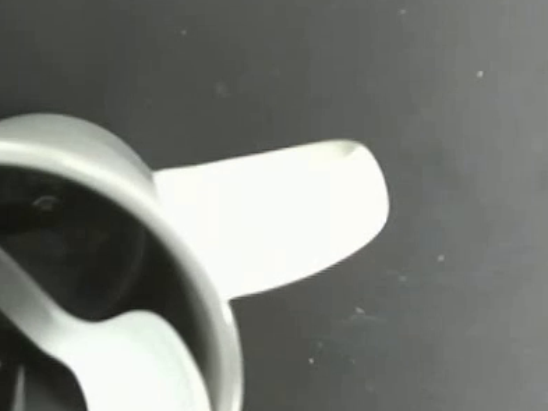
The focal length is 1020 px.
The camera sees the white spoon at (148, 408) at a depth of 7 inches.
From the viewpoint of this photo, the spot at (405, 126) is 12 inches away.
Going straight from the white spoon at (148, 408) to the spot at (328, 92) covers 5 inches.
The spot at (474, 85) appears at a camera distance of 12 inches.
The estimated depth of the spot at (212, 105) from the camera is 11 inches.
